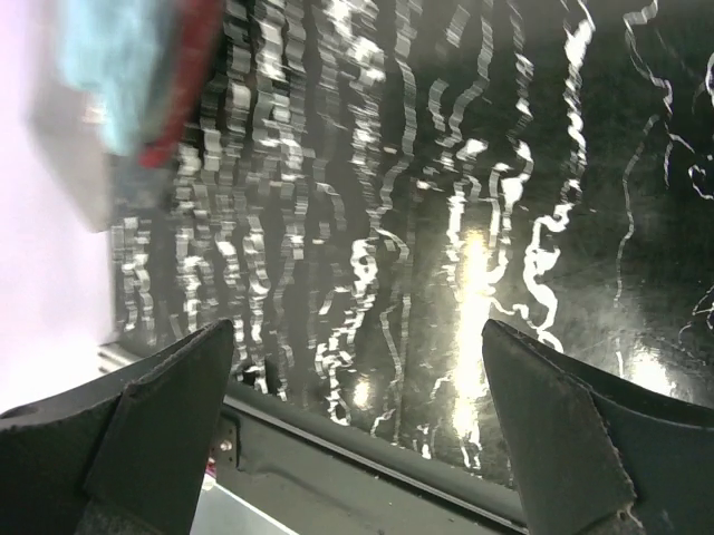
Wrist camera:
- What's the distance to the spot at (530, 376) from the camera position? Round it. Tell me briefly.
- About 0.11m.
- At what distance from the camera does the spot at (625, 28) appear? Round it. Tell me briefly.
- Around 0.29m.
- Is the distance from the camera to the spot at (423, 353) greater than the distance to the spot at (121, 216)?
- No
